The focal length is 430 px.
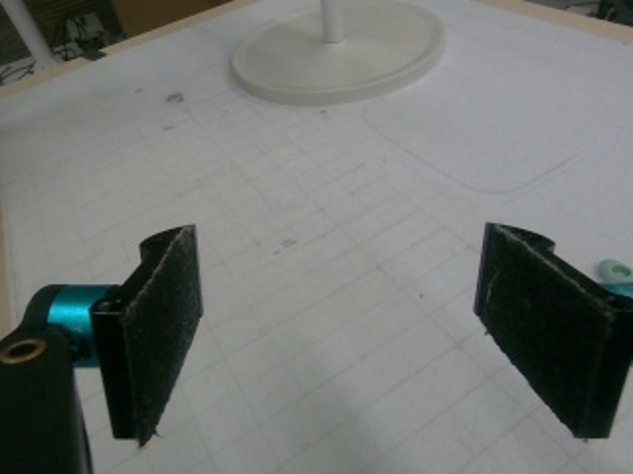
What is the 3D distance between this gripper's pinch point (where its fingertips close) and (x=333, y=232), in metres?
0.147

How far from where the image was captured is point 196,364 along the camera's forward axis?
0.686ft

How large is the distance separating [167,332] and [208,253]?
0.592 ft

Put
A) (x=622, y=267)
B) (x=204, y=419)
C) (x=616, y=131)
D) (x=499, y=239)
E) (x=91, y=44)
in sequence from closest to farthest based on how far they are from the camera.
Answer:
(x=499, y=239) < (x=204, y=419) < (x=622, y=267) < (x=616, y=131) < (x=91, y=44)

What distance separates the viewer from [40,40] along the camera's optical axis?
1.768 metres

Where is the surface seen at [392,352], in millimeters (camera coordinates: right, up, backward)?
(35, -54, -202)

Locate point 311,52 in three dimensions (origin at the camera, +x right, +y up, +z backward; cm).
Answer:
(-0.5, 17.7, -41.1)

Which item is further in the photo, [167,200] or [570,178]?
[167,200]

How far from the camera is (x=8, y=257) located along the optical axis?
0.924 ft

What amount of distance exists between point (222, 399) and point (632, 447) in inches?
6.41

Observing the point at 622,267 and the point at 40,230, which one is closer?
the point at 622,267

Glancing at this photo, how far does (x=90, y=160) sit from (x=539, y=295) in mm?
364

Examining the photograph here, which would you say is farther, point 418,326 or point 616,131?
point 616,131

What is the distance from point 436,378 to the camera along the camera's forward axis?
0.191 m

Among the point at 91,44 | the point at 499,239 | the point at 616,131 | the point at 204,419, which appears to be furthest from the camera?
the point at 91,44

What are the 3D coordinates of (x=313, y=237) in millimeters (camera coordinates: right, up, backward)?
(-2, -1, -258)

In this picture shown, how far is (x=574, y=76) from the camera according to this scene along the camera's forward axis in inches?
13.56

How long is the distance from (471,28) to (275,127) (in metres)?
0.232

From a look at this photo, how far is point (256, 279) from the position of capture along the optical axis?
0.793 ft

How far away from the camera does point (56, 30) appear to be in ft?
6.048

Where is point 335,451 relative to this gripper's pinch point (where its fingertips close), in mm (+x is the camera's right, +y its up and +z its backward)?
(4, -81, -62)

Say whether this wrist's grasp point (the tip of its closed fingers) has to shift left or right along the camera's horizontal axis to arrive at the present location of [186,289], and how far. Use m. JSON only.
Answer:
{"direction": "left", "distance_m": 0.034}

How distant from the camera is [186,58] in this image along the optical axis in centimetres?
47.2

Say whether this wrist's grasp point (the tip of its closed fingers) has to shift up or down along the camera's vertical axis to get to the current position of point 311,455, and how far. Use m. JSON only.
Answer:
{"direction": "down", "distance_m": 0.083}

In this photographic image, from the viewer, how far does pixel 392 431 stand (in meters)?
0.178

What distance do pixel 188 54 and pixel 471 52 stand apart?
30.1cm

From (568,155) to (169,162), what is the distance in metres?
0.282
